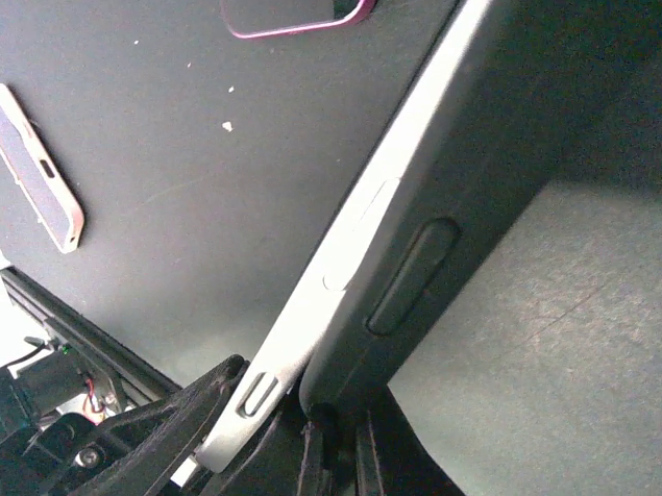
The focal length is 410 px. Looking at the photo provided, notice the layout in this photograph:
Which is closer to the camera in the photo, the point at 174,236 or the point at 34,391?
the point at 174,236

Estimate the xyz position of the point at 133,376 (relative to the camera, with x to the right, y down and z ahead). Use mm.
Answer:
(-203, 133, 416)

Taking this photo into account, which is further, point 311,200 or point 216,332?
point 216,332

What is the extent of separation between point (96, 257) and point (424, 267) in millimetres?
391

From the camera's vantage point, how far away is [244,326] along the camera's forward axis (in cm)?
25.3

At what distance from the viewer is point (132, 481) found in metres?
0.09

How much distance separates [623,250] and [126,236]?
314 mm

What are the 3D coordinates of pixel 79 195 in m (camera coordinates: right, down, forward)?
(-0.215, -0.045, 0.344)

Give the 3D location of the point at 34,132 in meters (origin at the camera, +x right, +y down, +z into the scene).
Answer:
(-0.260, -0.101, 0.352)

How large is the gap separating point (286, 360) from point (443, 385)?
112 mm

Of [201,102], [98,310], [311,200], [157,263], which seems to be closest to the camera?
[311,200]

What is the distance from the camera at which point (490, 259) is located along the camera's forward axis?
0.14 meters

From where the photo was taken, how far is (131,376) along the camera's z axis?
418 millimetres

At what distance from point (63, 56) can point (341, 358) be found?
1.045 ft

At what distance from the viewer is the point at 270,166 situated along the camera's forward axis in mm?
188

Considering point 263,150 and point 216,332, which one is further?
point 216,332

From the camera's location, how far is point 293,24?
0.15 metres

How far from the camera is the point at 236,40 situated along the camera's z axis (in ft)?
0.57

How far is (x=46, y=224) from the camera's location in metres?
0.39

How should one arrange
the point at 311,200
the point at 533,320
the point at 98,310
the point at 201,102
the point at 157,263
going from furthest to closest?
the point at 98,310
the point at 157,263
the point at 201,102
the point at 311,200
the point at 533,320

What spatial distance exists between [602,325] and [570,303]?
0.01 m

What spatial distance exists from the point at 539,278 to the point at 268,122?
0.12 metres

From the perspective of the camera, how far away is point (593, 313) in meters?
0.12
